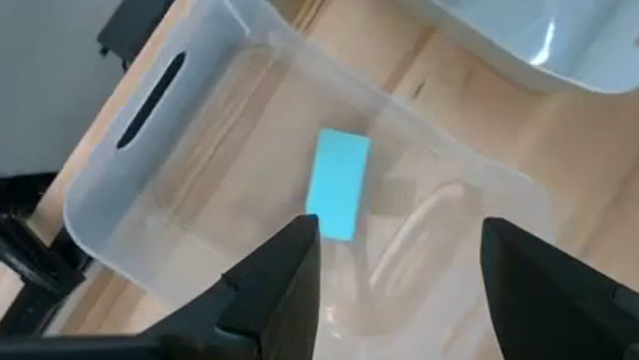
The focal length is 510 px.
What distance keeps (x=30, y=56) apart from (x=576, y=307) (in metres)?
1.326

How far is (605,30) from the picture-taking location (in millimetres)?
288

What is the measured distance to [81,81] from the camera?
1.171 metres

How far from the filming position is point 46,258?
0.296 metres

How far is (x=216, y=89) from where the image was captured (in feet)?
1.008

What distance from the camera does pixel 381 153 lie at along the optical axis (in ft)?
1.003

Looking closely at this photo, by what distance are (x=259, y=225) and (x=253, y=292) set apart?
24.0 centimetres

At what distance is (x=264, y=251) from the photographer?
89 millimetres

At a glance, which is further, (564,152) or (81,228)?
(564,152)

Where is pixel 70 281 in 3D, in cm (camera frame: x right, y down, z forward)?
(-13.8, 5.6, 30.1)

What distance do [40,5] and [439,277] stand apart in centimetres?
118.7

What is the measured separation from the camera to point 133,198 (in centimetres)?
31.2

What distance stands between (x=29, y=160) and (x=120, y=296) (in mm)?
1017

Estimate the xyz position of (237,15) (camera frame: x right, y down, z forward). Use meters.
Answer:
(-0.042, -0.085, 0.264)

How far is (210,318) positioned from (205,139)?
252 mm

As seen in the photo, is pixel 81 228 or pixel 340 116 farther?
pixel 340 116

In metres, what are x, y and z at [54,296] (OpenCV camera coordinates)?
(-0.145, 0.063, 0.298)

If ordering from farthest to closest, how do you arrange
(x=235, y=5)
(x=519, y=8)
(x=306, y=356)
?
(x=519, y=8), (x=235, y=5), (x=306, y=356)

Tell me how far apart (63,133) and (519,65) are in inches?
44.88

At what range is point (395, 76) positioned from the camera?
11.90 inches

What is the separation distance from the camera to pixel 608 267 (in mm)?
299

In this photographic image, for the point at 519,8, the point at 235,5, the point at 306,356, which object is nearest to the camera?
the point at 306,356

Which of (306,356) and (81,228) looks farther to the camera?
(81,228)
